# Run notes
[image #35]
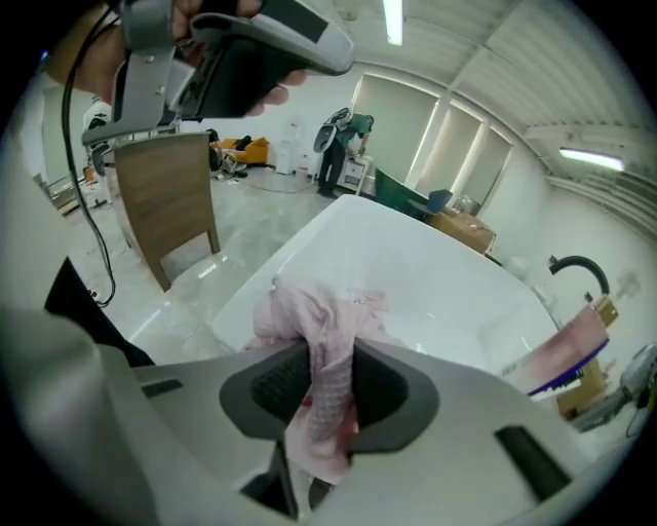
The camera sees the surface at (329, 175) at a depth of 8.0ft.
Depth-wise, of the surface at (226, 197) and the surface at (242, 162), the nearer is the surface at (226, 197).
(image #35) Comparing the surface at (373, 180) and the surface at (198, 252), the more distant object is the surface at (373, 180).
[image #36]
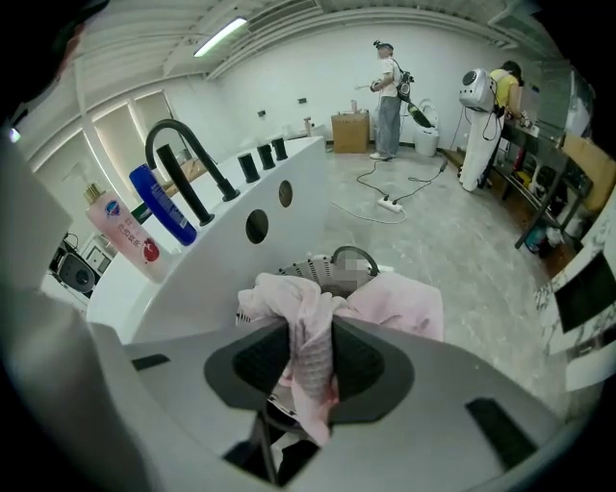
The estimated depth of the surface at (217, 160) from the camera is 10.7ft.
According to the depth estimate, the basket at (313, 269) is 1.4ft from the camera.
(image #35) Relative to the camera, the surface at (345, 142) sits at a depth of 6.6ft.
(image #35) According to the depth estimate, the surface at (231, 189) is 6.2ft from the camera.
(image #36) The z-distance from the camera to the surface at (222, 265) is 1.1ft.
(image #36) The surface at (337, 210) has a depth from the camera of 4.0ft.
